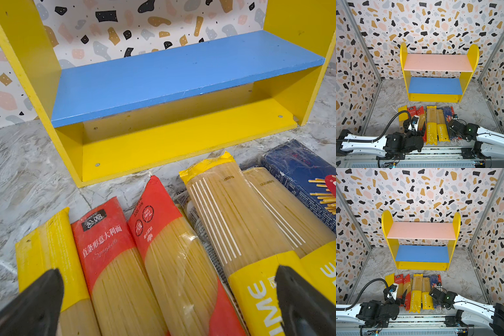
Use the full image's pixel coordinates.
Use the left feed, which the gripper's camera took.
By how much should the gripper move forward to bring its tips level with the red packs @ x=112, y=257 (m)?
0.149 m or so.

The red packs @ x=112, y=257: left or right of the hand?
The red packs @ x=112, y=257? left.

